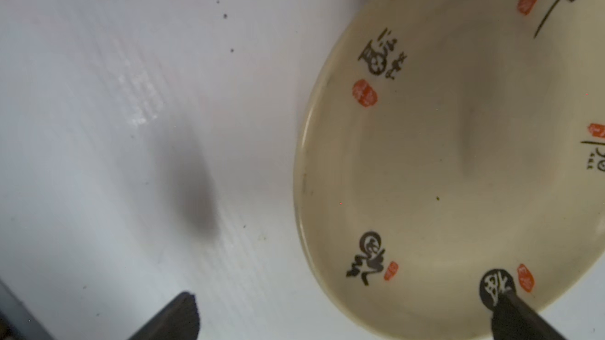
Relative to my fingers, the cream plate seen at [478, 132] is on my right.
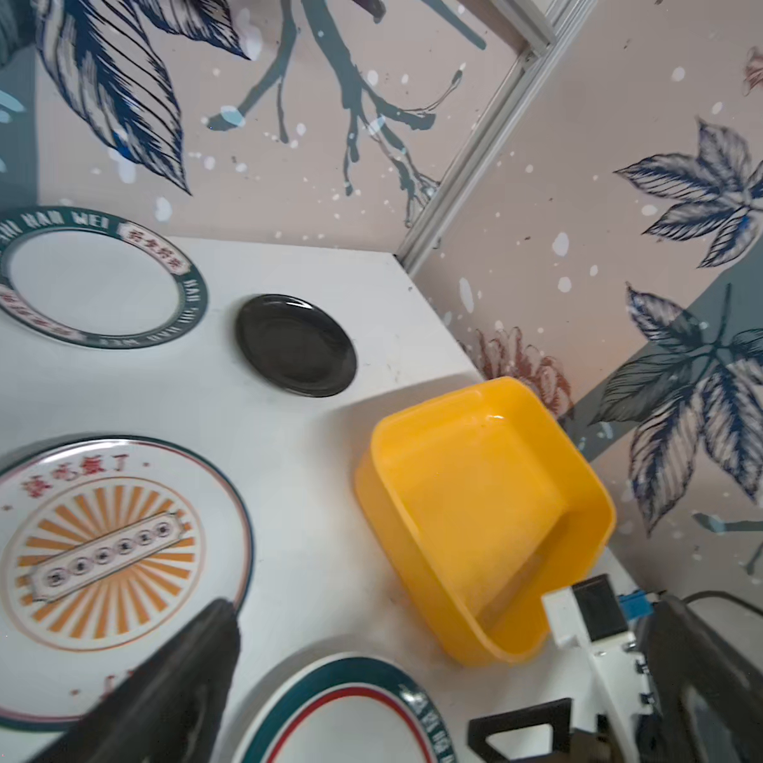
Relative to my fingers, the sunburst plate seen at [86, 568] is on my left.
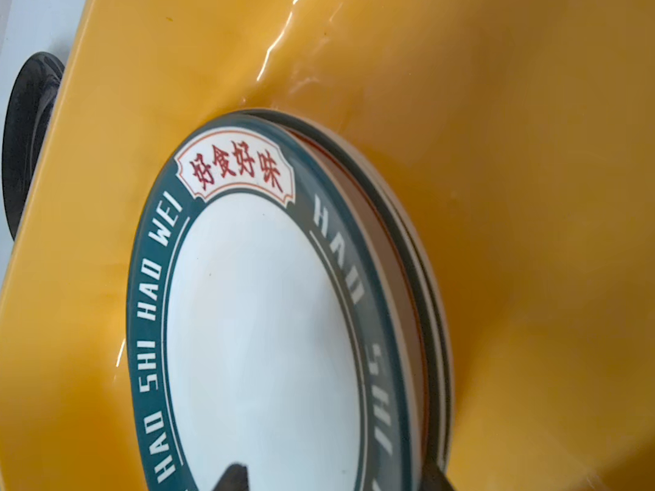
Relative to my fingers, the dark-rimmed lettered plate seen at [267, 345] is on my left.
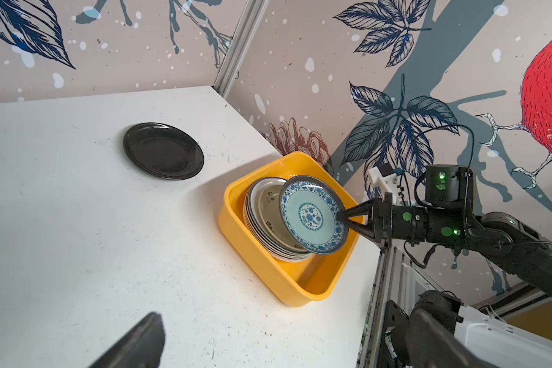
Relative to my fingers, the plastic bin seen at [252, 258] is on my left.
